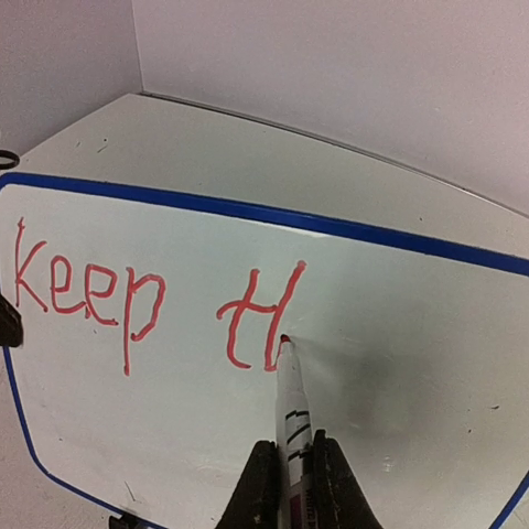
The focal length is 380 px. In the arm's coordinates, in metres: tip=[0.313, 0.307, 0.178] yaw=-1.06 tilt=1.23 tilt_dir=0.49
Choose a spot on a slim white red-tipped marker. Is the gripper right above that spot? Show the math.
Slim white red-tipped marker: at (290, 391)
Where the gripper would land: (302, 456)
Offset right in the image ≈ -0.003 m
Offset up in the image ≈ 0.023 m
Image right, in the arm's axes = (cos(yaw), sin(yaw)) = (cos(-1.06), sin(-1.06)) = (0.489, -0.872)
Image up, in the arm's axes = (-sin(yaw), cos(yaw)) = (0.872, 0.489)
Move = offset right · image right + offset up · image up = -0.003 · (0.489, -0.872) + 0.023 · (0.872, 0.489) = (0.019, 0.014) m
Goal = tip + move = (0.313, 0.307) + (0.019, 0.014) = (0.332, 0.321) m
Length of the move = √(0.019² + 0.014²) = 0.024 m
Lined up (within 0.02 m)? 0.024 ≥ 0.02, so no
